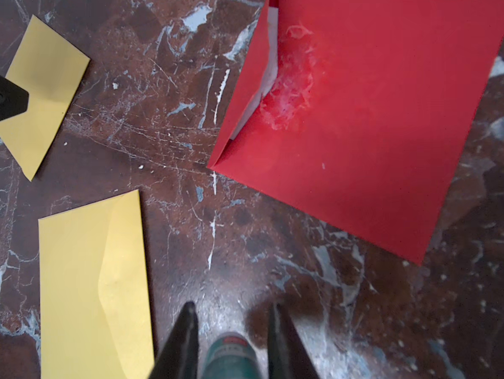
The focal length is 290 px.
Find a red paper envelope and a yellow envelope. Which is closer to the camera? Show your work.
Red paper envelope: at (349, 142), depth: about 13.6 cm
Yellow envelope: at (95, 303), depth: about 19.3 cm
Compare the depths: 13.6 < 19.3
Answer: red paper envelope
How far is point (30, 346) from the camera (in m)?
0.220
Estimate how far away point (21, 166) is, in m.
0.255
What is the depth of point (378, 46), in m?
0.136
